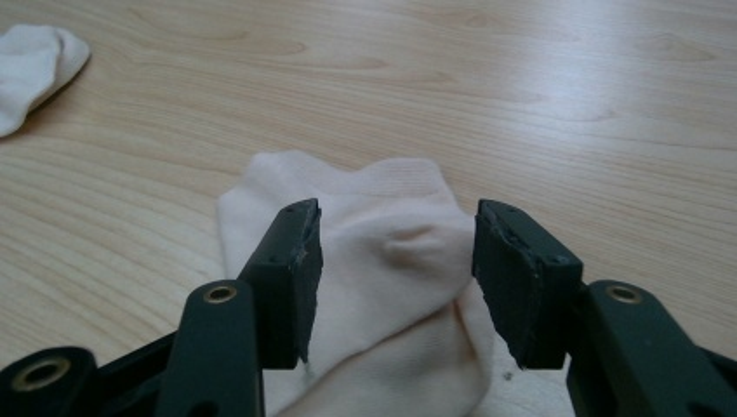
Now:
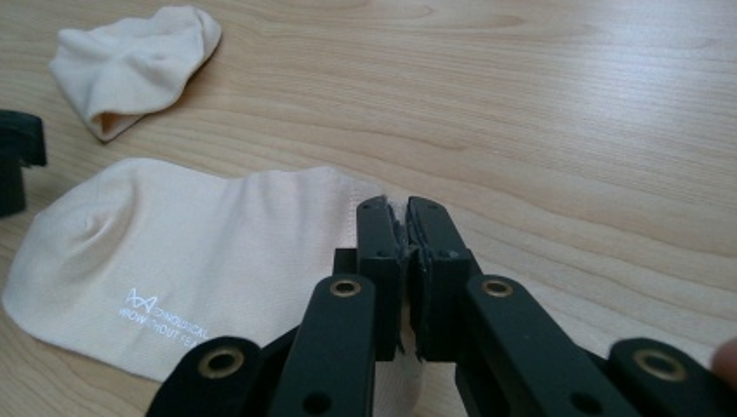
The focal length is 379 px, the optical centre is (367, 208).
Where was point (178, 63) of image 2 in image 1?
[20, 87]
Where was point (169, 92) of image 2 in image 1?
[10, 119]
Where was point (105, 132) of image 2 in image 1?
out of view
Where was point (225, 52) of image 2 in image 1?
[89, 77]
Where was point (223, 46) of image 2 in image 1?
[88, 69]
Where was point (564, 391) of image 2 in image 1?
on the gripper
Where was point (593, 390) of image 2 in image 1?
on the gripper
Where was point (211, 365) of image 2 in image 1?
on the gripper
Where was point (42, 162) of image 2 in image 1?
out of view
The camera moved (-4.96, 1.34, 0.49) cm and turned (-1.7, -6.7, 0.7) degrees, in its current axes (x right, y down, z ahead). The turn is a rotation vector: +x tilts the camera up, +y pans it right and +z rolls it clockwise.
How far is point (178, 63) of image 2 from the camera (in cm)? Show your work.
Same point in image 1: (20, 87)
Lens distortion: small
Without the rotation = (20, 87) rotated by (1.7, 6.7, -0.7) degrees = (90, 90)
Disparity in x = 90 − 178 = -88 px
Pixels from centre = 90 − 367 = -277 px
Depth = (focal length × move right − pixels from centre × move ahead) / disparity = (379 × (-4.96) − (-277) × 0.49) / (-88) = (-1879.84 − (-135.73)) / (-88) = -1744.11 / (-88) = 19.8 cm
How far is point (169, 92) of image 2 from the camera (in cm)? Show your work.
Same point in image 1: (10, 119)
Lens distortion: small
Without the rotation = (10, 119) rotated by (1.7, 6.7, -0.7) degrees = (83, 120)
Disparity in x = 83 − 169 = -86 px
Pixels from centre = 83 − 367 = -284 px
Depth = (focal length × move right − pixels from centre × move ahead) / disparity = (379 × (-4.96) − (-284) × 0.49) / (-86) = (-1879.84 − (-139.16)) / (-86) = -1740.68 / (-86) = 20.2 cm
